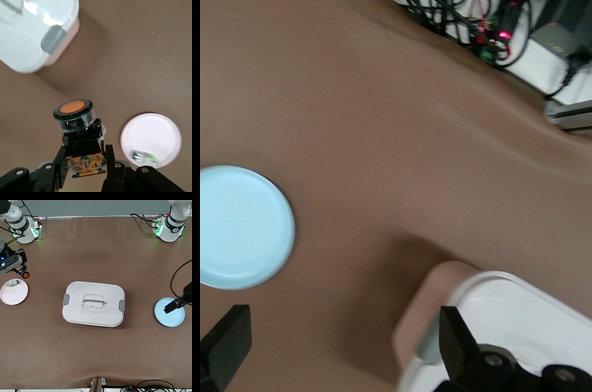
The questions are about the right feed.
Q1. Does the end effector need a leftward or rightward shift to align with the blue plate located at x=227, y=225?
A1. left

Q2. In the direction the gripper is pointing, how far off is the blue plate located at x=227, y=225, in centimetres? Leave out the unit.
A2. 32.3

